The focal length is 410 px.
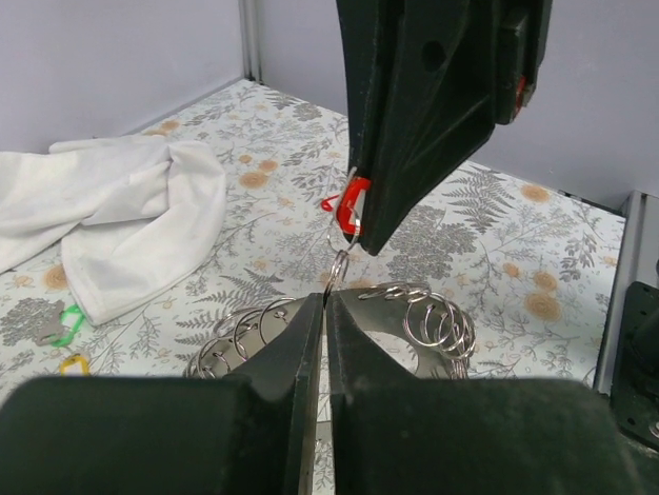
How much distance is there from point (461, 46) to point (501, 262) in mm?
397

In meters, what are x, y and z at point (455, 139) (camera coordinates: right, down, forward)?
(0.055, -0.047, 0.179)

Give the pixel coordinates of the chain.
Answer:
(438,322)

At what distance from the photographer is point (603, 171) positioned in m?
0.621

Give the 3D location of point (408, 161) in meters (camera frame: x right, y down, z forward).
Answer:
(0.031, -0.033, 0.158)

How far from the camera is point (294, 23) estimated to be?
2.498 feet

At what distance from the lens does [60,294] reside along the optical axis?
430mm

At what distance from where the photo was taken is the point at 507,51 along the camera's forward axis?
0.470 ft

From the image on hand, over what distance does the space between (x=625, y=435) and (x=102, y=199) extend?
585mm

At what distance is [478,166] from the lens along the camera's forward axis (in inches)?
25.19

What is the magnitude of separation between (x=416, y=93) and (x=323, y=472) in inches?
11.73

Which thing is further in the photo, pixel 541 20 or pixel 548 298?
pixel 548 298

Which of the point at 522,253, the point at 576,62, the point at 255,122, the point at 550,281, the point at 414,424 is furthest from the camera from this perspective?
the point at 255,122

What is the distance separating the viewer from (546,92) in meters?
0.601

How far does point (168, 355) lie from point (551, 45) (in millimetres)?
626

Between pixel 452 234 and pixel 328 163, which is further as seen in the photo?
pixel 328 163

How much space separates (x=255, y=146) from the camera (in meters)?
0.647

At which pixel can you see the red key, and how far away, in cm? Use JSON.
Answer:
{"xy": [353, 199], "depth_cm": 16.3}

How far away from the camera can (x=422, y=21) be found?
12.4cm
